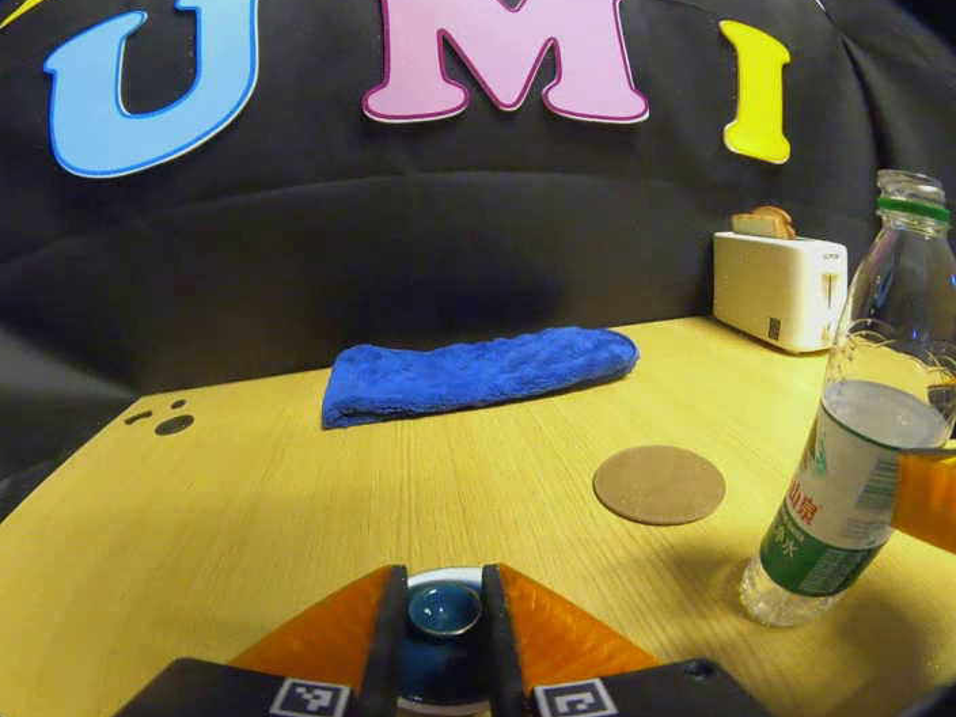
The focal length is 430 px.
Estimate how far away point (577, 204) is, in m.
0.49
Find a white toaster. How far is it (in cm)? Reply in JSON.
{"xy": [774, 284], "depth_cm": 40.5}
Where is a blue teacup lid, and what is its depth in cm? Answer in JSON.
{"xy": [443, 623], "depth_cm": 10.8}
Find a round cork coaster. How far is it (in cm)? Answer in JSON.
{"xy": [659, 485], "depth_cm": 25.7}
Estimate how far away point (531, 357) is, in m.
0.49
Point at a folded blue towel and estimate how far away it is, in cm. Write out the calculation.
Position in the image: (475, 372)
Edges: (326, 390), (636, 348)
Span in pixels = √((636 - 326)² + (390 - 348)²) = 313 px
True span ≈ 34.4 cm
Depth = focal length × true span / span in pixels = 430 × 34.4 / 313 = 47.3 cm
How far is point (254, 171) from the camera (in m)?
0.41
